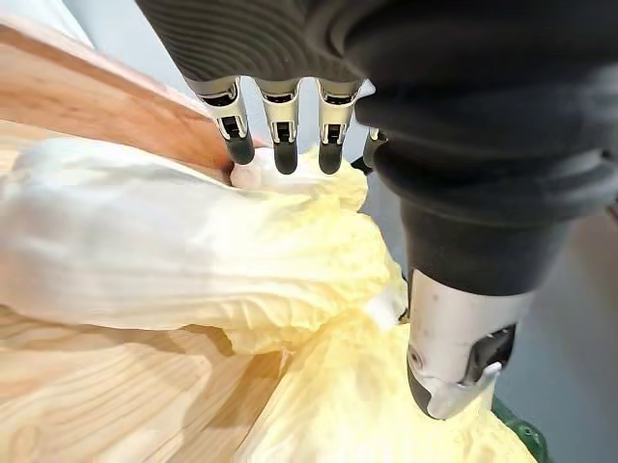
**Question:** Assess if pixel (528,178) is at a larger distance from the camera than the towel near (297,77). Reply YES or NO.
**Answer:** Not visible.

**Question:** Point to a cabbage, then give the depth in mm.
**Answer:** (194,261), 123 mm

